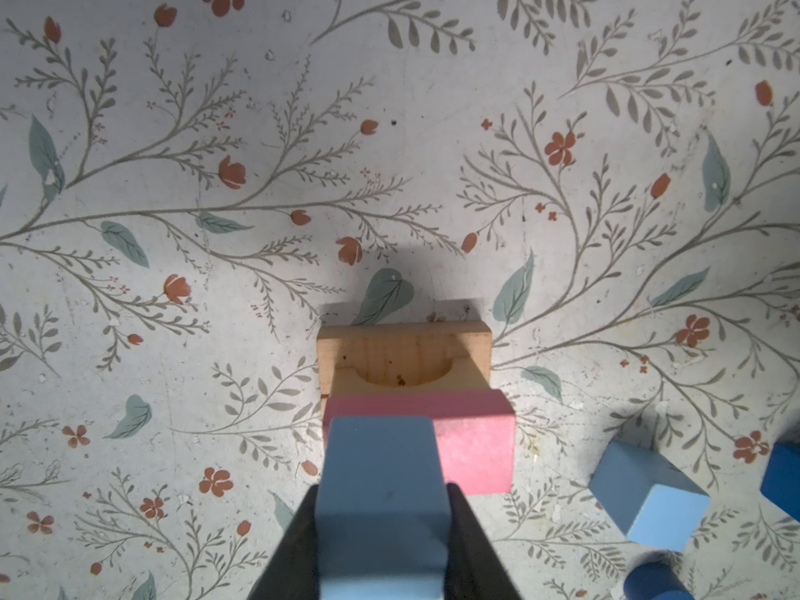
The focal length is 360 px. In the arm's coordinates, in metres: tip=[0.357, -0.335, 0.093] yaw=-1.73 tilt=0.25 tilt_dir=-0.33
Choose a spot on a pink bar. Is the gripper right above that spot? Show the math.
Pink bar: at (471, 414)
Spot straight below the gripper: (379, 508)
Error right in the picture ~ 0.029 m
Error up in the picture ~ 0.014 m
Picture right, in the arm's axes = (cos(yaw), sin(yaw)) = (cos(-1.73), sin(-1.73)) = (-0.159, -0.987)
Picture up, in the arm's axes = (-sin(yaw), cos(yaw)) = (0.987, -0.159)
Move = error right * picture right + error up * picture up = 0.029 * (-0.159, -0.987) + 0.014 * (0.987, -0.159) = (0.009, -0.031) m
New position = tip + move = (0.357, -0.335) + (0.009, -0.031) = (0.366, -0.366) m
Distance to move = sqrt(0.009**2 + (-0.031)**2) = 0.032 m
Lined up (within 0.02 m)? 0.032 >= 0.02, so no
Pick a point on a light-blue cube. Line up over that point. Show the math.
Light-blue cube: at (655, 503)
Spot straight below the gripper: (379, 508)
Error right in the picture ~ 0.124 m
Error up in the picture ~ -0.046 m
Picture right, in the arm's axes = (cos(yaw), sin(yaw)) = (cos(-1.73), sin(-1.73)) = (-0.159, -0.987)
Picture up, in the arm's axes = (-sin(yaw), cos(yaw)) = (0.987, -0.159)
Move = error right * picture right + error up * picture up = 0.124 * (-0.159, -0.987) + (-0.046) * (0.987, -0.159) = (-0.065, -0.115) m
New position = tip + move = (0.357, -0.335) + (-0.065, -0.115) = (0.292, -0.450) m
Distance to move = sqrt((-0.065)**2 + (-0.115)**2) = 0.132 m
Already lined up (within 0.02 m)? 0.132 >= 0.02, so no
